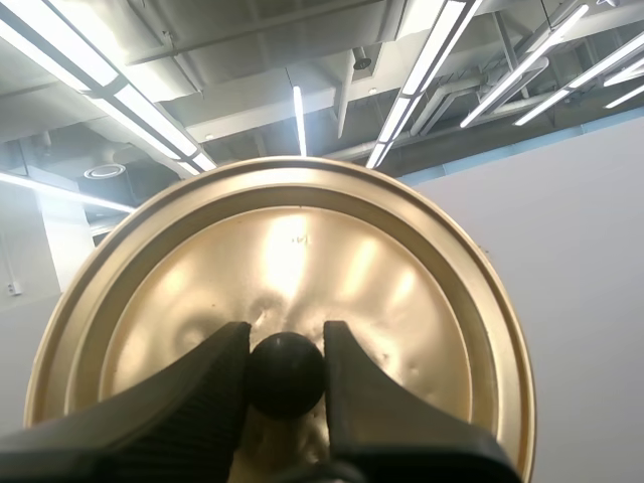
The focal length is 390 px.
Order the surface at (527, 70) and the surface at (112, 61) by distance to the camera: which is closest?
[A] the surface at (527, 70) [B] the surface at (112, 61)
[B]
Tell me how far into the scene the surface at (410, 58) sits, measured from the camera.
[A] 0.76 m [B] 1.67 m [C] 3.66 m [D] 0.35 m
[C]
From the viewpoint of this shot, is the surface at (424, 164) under 3 m away?
[A] Yes [B] No
[B]
What's the 3D distance the surface at (527, 70) to the surface at (424, 164)?
[A] 7.54 m [B] 1.71 m [C] 3.59 m
[B]
depth check: the surface at (132, 137) vs the surface at (76, 317), which is farther
[A] the surface at (132, 137) [B] the surface at (76, 317)
[A]
What distance separates the surface at (600, 308) from the camera?
[A] 0.74 m [B] 0.50 m
[B]
